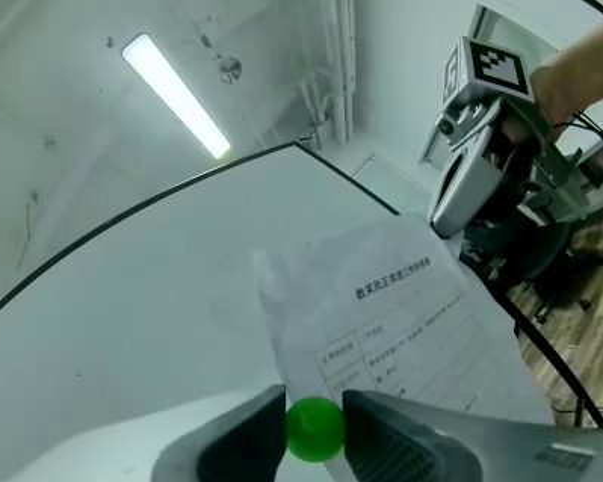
(1) How far off is pixel x=446, y=237 from whoever took this picture?
Solution: 19.0 cm
(2) Pixel x=262, y=355 is how far from the camera?
Solution: 30.8 cm
(3) Say the depth of pixel x=360, y=76.
Solution: 255.6 cm
(4) Pixel x=195, y=221 is it farther from camera than pixel x=419, y=169? Answer yes or no.
Solution: no
(5) Let me check the distance from pixel x=262, y=355 to pixel x=381, y=476.
Solution: 27.9 cm
